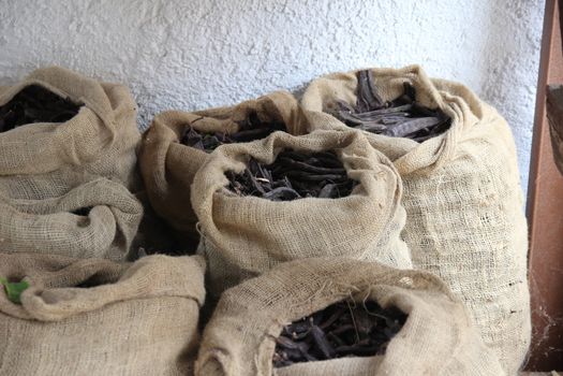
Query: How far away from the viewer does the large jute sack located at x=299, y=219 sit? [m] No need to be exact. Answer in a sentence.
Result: The estimated depth of the large jute sack located at x=299, y=219 from the camera is 2.4 metres.
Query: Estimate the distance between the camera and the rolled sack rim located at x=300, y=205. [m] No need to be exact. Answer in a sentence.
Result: In camera coordinates, the rolled sack rim located at x=300, y=205 has a depth of 2.4 metres.
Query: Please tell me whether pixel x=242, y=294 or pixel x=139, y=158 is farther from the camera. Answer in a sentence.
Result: Comparing pixel x=242, y=294 with pixel x=139, y=158, the object at greater depth is pixel x=139, y=158.
